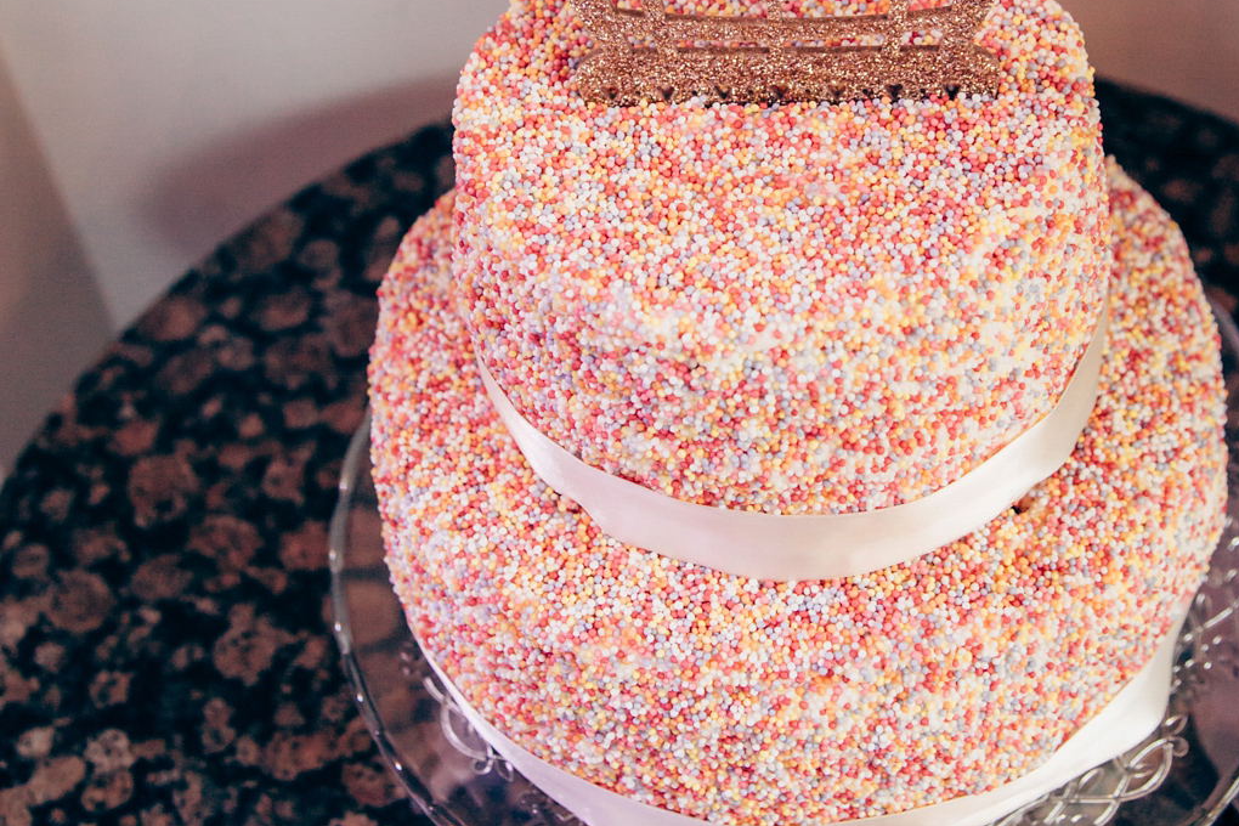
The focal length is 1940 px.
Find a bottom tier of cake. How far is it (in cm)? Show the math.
Pixel: (804, 646)
Opposite edges: (405, 606), (1205, 560)
Apparent size = sqrt((1205 - 405)^2 + (606 - 560)^2) = 801 px
Real size: about 22.2 cm
Distance = focal length * real size / apparent size = 1940 * 22.2 / 801 = 53.8 cm
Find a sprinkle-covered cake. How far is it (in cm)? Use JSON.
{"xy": [787, 267], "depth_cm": 50.3}
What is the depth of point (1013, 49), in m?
0.562
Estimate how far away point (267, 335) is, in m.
0.791
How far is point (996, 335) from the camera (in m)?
0.503
